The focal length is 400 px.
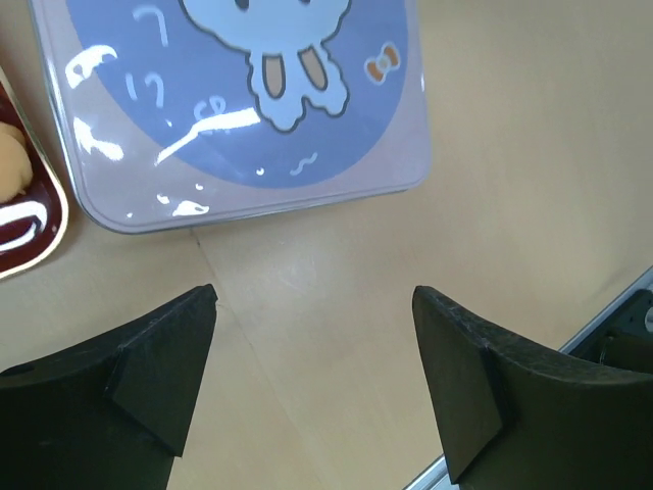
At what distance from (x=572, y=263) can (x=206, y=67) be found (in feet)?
1.283

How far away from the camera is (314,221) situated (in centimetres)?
27.4

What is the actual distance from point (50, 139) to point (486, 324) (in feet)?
0.719

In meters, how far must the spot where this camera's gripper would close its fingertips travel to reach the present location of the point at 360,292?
0.147

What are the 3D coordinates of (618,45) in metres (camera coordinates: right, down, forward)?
(0.305, -0.216, 0.416)

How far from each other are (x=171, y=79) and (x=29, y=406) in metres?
0.150

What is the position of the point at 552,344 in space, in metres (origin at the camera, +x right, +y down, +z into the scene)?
(0.225, 0.094, 0.398)

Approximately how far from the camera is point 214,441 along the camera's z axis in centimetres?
25.2

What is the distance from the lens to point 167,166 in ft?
0.574

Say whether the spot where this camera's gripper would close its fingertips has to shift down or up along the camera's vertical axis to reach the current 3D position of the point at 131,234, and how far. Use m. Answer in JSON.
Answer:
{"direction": "up", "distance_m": 0.023}

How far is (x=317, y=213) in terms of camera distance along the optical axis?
275mm

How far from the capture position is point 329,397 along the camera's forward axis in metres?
0.287

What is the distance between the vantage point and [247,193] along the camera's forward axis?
0.623 ft

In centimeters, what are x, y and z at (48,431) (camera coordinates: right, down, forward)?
(-4.6, 2.9, 6.4)

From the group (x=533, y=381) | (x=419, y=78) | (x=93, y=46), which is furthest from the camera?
(x=419, y=78)

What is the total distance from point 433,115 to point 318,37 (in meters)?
0.144

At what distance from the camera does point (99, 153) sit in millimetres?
164

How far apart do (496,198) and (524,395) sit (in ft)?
1.022

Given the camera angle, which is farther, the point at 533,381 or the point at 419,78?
the point at 419,78

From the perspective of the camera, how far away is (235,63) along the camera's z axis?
0.182m

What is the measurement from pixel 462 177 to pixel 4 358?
0.326 meters

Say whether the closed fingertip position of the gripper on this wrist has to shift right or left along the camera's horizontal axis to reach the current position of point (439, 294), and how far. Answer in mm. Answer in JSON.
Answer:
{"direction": "right", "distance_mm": 42}

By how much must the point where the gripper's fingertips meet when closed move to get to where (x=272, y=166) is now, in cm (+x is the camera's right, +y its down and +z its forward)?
(-2.2, -5.7, 4.4)

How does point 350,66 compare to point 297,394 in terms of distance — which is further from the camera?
point 297,394

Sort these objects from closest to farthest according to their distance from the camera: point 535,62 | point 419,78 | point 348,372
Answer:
1. point 419,78
2. point 348,372
3. point 535,62

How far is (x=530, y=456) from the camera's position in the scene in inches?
2.72

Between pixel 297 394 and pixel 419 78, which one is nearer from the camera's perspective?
pixel 419 78
